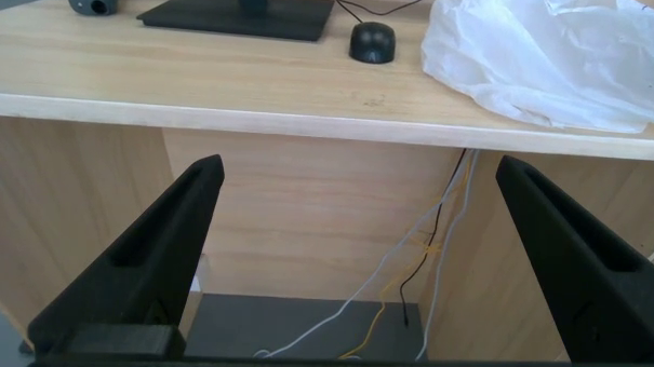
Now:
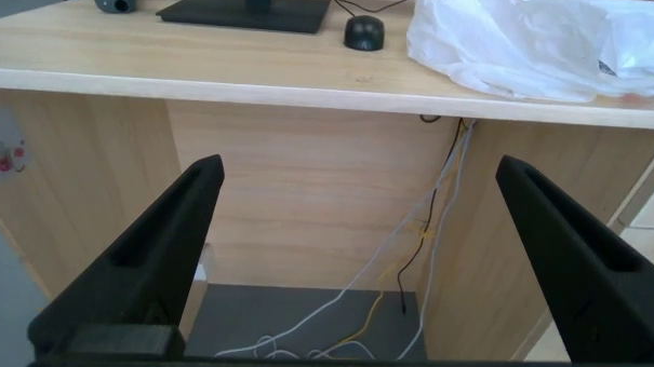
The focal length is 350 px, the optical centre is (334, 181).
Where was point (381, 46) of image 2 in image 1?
[391, 58]
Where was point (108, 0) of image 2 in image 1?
[84, 1]
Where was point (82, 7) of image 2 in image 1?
[55, 7]
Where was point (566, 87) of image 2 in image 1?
[617, 117]
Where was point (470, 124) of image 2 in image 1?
hidden
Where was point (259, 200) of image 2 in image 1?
[257, 210]
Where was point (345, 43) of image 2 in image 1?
[350, 54]
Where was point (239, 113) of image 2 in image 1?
hidden
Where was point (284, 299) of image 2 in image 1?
[283, 311]
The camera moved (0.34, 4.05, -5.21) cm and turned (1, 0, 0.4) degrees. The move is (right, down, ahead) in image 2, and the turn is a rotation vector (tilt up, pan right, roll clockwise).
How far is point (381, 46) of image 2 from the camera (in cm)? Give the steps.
Match in image 1: (391, 58)
Lens distortion: small
Without the rotation = (391, 58) rotated by (-1, 0, -0.4) degrees = (390, 64)
Disparity in y = 64 − 46 = 18 px
Pixels from centre = 64 − 181 = -117 px
Depth = (focal length × move down − pixels from centre × move ahead) / disparity = (350 × 4.05 − (-117) × (-5.21)) / 18 = (1417.5 − 609.57) / 18 = 807.93 / 18 = 44.9 cm
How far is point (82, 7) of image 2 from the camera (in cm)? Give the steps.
Match in image 1: (55, 7)
Lens distortion: small
Without the rotation = (55, 7) rotated by (-1, 0, -0.4) degrees = (56, 16)
Disparity in x = 56 − 82 = -26 px
Pixels from centre = 56 − 334 = -278 px
Depth = (focal length × move right − pixels from centre × move ahead) / disparity = (350 × 0.34 − (-278) × (-5.21)) / (-26) = (119 − 1448.38) / (-26) = -1329.38 / (-26) = 51.1 cm
